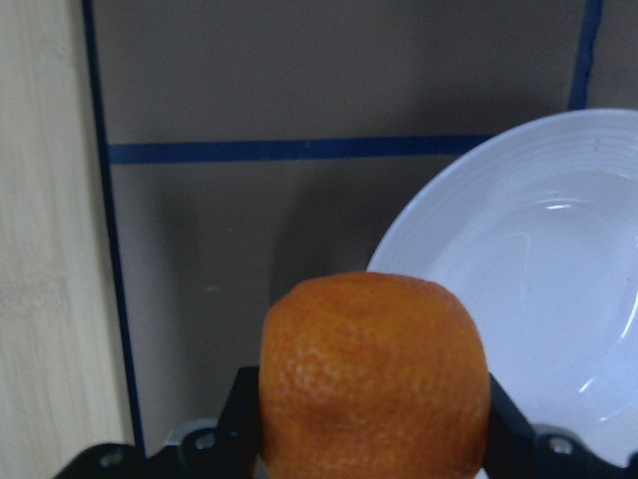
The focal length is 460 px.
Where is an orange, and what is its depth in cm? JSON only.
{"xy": [371, 377], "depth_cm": 11.5}
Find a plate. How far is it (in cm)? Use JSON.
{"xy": [538, 270], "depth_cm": 25.2}
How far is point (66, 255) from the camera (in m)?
0.225
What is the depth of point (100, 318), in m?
0.237
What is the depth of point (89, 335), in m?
0.239
